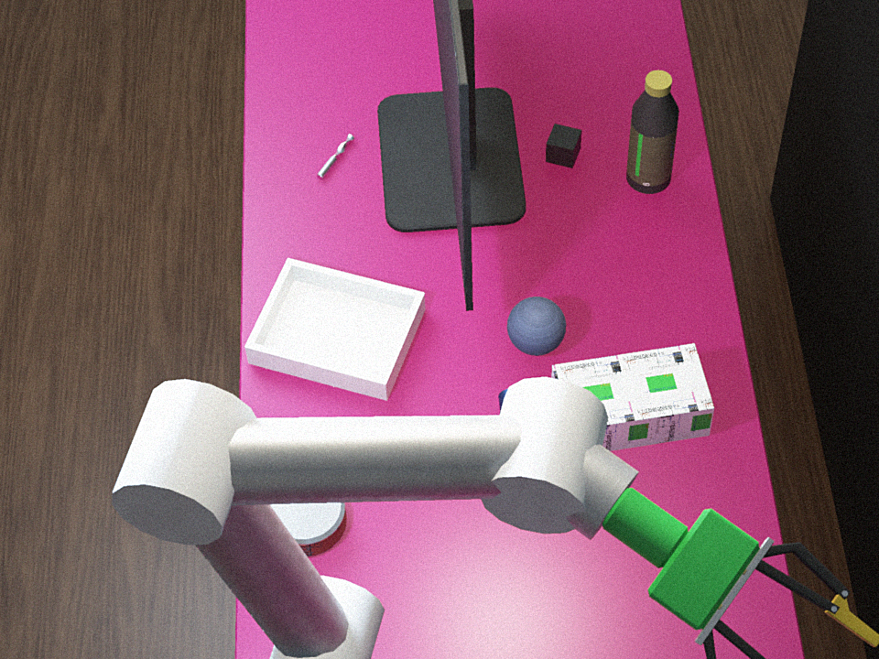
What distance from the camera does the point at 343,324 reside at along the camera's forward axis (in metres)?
2.014

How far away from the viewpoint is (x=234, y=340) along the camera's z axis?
2.849 metres

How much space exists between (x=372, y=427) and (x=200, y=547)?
0.172 meters

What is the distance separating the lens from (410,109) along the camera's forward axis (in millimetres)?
2196

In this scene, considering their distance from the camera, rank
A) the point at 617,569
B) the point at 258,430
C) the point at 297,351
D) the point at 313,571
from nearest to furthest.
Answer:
1. the point at 258,430
2. the point at 313,571
3. the point at 617,569
4. the point at 297,351

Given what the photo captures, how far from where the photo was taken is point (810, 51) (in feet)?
8.586

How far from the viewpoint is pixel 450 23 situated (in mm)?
1704

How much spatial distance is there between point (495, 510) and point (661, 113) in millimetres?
733

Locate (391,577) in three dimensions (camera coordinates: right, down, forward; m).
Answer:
(-0.050, 0.259, 1.827)

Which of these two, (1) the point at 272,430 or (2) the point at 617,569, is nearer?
(1) the point at 272,430

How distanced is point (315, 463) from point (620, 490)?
24.5 cm

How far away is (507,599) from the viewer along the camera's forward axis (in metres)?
1.808

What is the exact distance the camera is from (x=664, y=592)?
1395 millimetres

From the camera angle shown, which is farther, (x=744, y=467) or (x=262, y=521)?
(x=744, y=467)

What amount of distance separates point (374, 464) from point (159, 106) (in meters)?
1.916

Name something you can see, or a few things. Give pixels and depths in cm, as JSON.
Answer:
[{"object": "ball", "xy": [537, 326], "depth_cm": 193.4}]

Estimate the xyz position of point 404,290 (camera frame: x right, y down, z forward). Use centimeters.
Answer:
(-4.0, -4.5, 200.2)

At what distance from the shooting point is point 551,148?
212.8 cm
